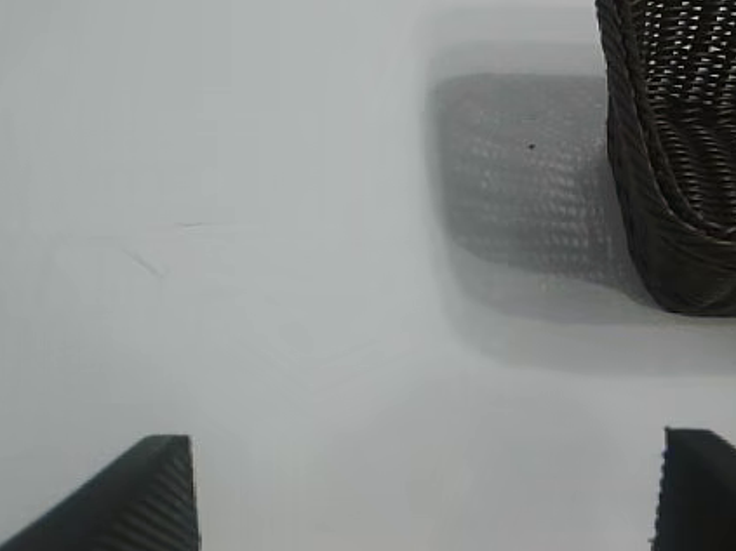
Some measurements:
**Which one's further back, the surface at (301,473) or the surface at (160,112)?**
the surface at (160,112)

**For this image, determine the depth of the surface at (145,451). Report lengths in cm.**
11.2 centimeters

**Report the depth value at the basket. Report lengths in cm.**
37.6 centimeters

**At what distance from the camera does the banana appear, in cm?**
not in this picture

